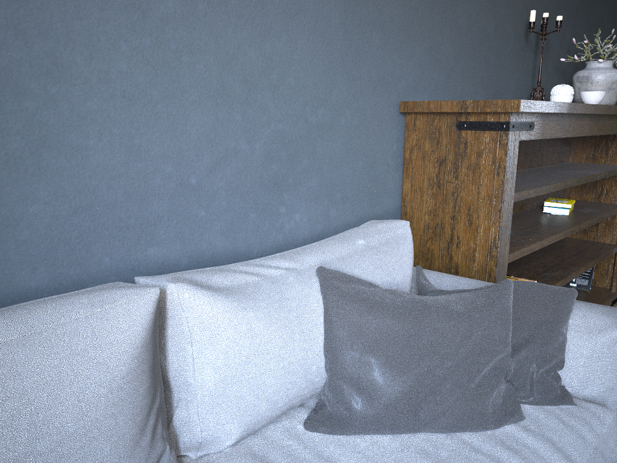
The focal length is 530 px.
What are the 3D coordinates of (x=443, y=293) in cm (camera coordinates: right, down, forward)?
(37, 15, 146)

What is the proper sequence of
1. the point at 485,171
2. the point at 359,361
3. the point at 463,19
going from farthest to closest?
the point at 463,19
the point at 485,171
the point at 359,361

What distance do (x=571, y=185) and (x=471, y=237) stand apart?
2.63ft

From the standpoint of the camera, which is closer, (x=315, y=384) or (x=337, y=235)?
(x=315, y=384)

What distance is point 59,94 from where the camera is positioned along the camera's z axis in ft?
3.67

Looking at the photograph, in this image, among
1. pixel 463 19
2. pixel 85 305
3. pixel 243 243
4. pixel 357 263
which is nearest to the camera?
pixel 85 305

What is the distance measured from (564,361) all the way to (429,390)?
1.53 ft

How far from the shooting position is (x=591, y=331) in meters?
1.41

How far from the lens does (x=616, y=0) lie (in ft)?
11.9

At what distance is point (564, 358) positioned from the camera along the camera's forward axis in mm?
1392

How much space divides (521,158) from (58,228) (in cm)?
237

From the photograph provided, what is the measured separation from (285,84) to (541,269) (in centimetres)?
178

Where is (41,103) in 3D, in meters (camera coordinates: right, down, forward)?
(-0.55, -0.28, 1.10)

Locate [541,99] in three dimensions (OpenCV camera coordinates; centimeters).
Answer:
(113, -68, 258)

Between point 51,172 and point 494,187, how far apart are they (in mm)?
1363

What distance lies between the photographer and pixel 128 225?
128 cm

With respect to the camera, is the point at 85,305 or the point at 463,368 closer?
the point at 85,305

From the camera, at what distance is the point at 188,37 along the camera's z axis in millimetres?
1316

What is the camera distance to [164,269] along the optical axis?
1.37 meters

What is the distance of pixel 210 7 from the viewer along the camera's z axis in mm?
1347

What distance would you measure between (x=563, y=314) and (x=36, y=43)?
1.38 m

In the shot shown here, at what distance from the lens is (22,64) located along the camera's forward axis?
3.47 ft

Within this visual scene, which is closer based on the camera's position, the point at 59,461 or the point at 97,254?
the point at 59,461
